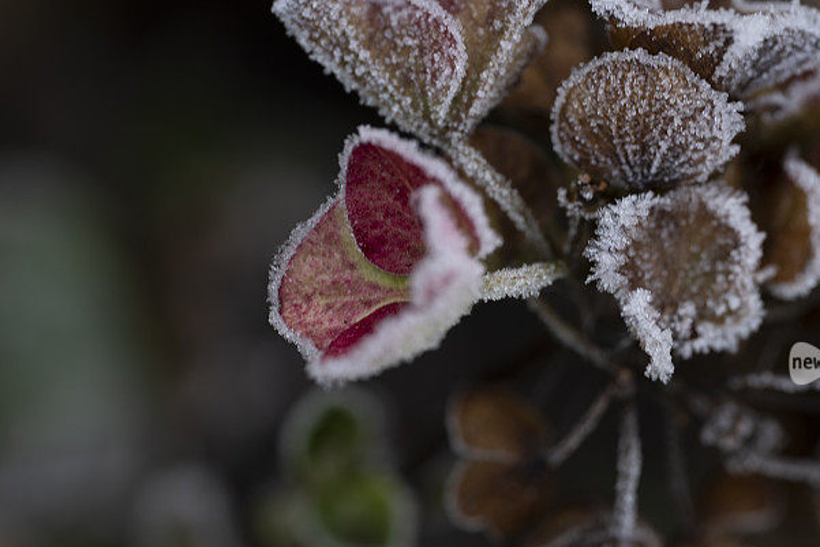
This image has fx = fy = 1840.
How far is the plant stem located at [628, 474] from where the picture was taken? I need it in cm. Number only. 17.8
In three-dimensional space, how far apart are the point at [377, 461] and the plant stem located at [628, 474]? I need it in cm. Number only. 5.2
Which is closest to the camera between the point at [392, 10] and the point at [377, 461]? point at [392, 10]
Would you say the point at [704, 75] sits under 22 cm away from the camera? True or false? true
